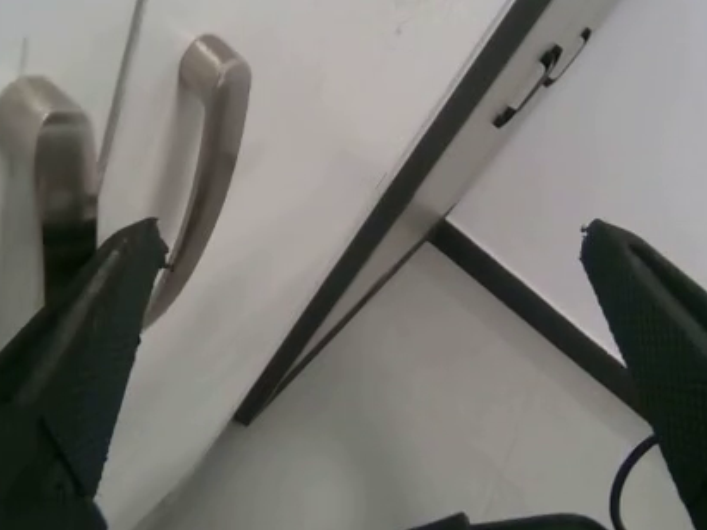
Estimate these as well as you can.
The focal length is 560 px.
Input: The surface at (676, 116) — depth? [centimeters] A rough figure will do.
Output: About 102 centimeters from the camera.
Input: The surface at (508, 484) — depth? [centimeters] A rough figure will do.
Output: About 98 centimeters from the camera.
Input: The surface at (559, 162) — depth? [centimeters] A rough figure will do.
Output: About 110 centimeters from the camera.
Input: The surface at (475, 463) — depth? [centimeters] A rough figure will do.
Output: About 98 centimeters from the camera.
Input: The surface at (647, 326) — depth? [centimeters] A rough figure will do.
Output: About 11 centimeters from the camera.
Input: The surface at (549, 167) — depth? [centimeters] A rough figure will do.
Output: About 111 centimeters from the camera.
